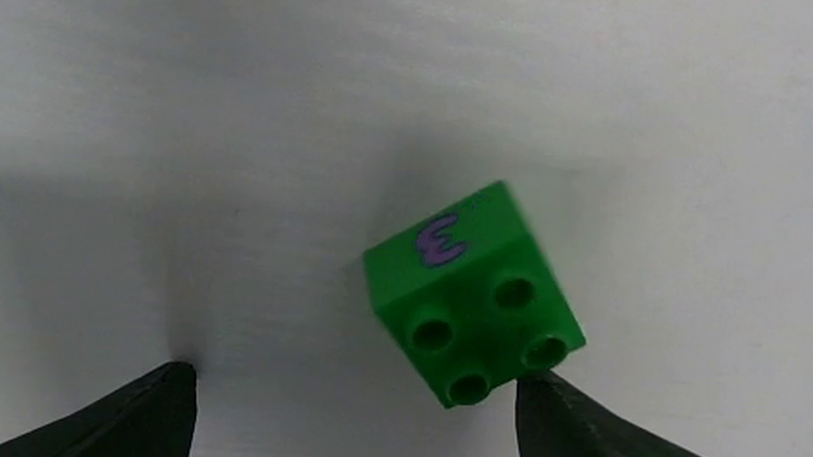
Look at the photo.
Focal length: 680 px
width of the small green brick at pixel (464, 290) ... 3.0 centimetres.
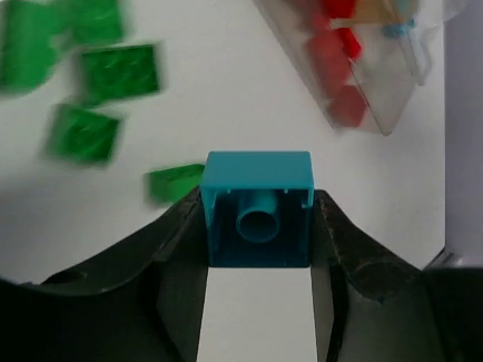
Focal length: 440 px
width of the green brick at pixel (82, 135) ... 3.4 centimetres.
